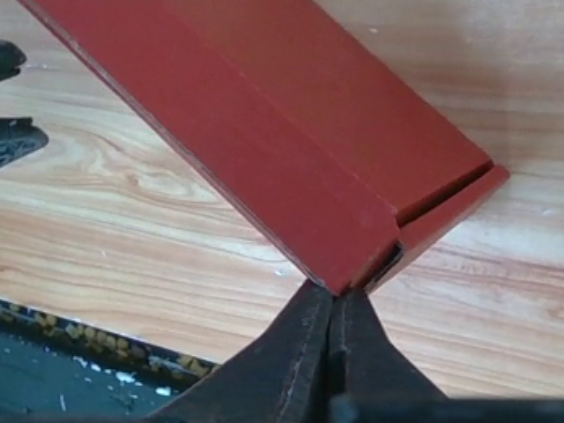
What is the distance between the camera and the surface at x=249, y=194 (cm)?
It's 14.6 centimeters away.
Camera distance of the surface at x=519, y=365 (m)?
The surface at x=519, y=365 sits about 0.223 meters away.
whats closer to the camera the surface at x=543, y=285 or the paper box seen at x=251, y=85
The paper box seen at x=251, y=85, it seems.
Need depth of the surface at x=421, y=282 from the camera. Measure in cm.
Its depth is about 23.6 centimeters.
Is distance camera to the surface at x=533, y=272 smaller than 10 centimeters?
nope
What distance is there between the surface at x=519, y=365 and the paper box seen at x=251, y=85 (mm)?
roughly 133 millimeters
